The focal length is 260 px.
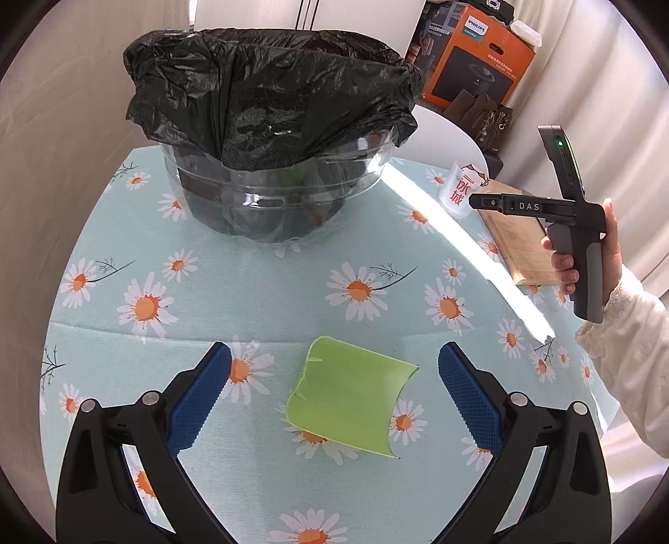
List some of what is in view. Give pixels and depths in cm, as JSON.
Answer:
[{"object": "daisy tablecloth", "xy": [259, 285], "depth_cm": 22.6}, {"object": "green paper scrap", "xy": [349, 404], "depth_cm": 16.5}, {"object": "black-lined bin", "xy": [272, 138], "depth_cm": 12.9}]

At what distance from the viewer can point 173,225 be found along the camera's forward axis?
9.38 inches

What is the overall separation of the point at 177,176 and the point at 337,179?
0.454 feet

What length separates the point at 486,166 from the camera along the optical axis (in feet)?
1.550

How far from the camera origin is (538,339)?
26.8cm

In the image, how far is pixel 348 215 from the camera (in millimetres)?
301

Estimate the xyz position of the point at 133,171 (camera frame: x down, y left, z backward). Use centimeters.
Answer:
(-14.7, 29.3, -27.0)

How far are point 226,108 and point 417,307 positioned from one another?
237 mm

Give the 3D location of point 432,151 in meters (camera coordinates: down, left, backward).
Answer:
(-0.259, -0.211, -0.482)

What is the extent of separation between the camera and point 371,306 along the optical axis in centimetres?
24.1

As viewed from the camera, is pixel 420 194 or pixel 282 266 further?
pixel 420 194

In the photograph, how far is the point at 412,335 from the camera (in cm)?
23.3

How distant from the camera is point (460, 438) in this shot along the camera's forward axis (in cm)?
18.2

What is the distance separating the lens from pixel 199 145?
0.410ft

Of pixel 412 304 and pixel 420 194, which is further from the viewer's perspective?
pixel 420 194

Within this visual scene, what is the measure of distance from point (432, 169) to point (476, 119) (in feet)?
2.112

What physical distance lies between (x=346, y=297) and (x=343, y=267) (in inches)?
1.31

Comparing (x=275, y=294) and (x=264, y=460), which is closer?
(x=264, y=460)
